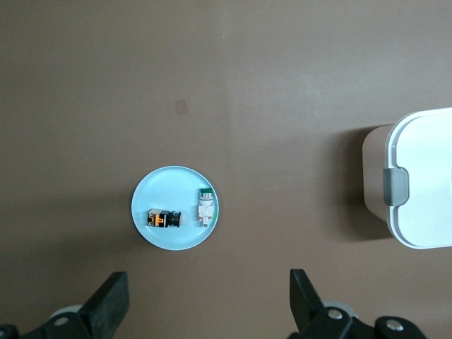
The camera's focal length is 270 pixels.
> How far does the TCP still need to travel forward to reach the level of the small white-and-green component at pixel 205,207, in centimetres? Answer in a sentence.
Along the tool axis, the small white-and-green component at pixel 205,207 sits beyond the tool tip by 40.1 centimetres.
> How far ahead of the fingertips, along the gripper's axis, is the round blue plate at pixel 174,186, in centimetres? Answer in a sentence.
Only counting the approach direction, the round blue plate at pixel 174,186 is forward of the fingertip plane by 42.6 centimetres.
> Quick sanity check: is the white box at pixel 424,177 closer than 90 centimetres to the end effector tips? Return a boolean.
True
> Please tell me the depth of the orange switch at pixel 164,219 as seen from the camera. In centimetres, please. Answer in a sentence.
From where the picture was taken, the orange switch at pixel 164,219 is about 57.0 centimetres away.
> Would a move to the left bring the gripper in line with the round blue plate at pixel 174,186? Return a boolean.
True
